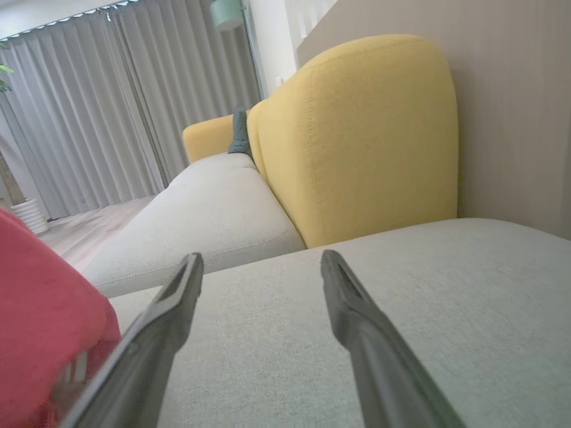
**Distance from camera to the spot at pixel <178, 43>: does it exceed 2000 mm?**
yep

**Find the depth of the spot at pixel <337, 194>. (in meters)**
0.573 m

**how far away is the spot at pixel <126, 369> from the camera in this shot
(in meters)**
0.059 m

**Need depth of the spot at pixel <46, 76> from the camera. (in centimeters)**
314.9 cm

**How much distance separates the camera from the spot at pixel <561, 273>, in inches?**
12.1 in

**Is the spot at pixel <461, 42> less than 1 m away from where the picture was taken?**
yep

